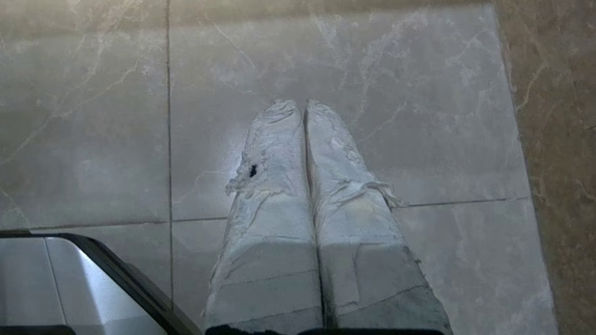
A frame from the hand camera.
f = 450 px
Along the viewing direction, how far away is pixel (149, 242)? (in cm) 72.2 centimeters.
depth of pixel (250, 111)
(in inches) 30.4 inches.
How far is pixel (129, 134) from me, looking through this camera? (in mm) 751 millimeters.
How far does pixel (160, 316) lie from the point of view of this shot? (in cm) 48.1 centimeters.
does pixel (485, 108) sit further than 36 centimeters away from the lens Yes.
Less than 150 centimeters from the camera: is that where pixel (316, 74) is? Yes.
